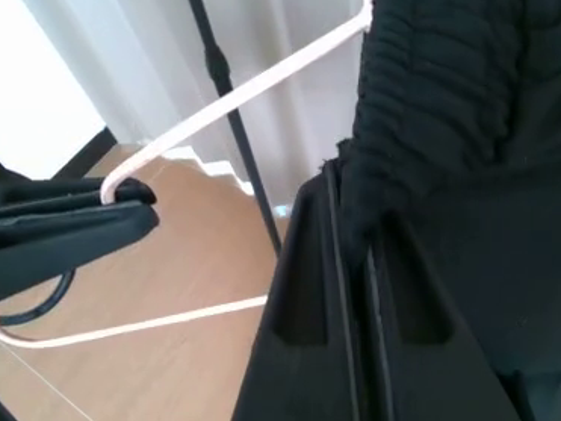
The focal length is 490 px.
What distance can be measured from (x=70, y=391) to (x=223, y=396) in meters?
0.413

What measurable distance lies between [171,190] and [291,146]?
2.021ft

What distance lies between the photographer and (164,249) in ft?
5.005

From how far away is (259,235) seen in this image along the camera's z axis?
1497 mm

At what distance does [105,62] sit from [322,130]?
0.632 meters

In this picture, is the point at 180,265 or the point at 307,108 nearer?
the point at 307,108

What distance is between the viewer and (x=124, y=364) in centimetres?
133.7

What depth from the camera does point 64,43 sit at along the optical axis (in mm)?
1316

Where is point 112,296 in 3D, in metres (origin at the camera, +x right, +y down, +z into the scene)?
(-0.485, 0.249, 1.458)

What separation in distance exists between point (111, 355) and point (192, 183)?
0.590 m

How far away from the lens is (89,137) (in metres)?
1.755

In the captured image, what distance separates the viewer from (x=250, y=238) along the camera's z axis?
149.3 cm

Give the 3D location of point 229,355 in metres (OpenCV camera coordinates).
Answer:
(-0.133, 0.379, 1.301)

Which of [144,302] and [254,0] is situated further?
[144,302]

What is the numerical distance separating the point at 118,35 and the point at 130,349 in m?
0.805

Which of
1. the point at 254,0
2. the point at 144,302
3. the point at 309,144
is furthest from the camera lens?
the point at 144,302

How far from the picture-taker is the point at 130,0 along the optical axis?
101.0 cm

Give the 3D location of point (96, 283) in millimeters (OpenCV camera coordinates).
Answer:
(-546, 218, 1494)

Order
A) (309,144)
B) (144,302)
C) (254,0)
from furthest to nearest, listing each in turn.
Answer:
(144,302) > (309,144) > (254,0)

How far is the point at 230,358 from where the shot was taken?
4.248ft

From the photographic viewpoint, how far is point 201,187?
1.644 meters

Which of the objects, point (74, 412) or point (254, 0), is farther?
point (74, 412)

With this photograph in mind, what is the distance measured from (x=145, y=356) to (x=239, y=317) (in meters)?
0.270
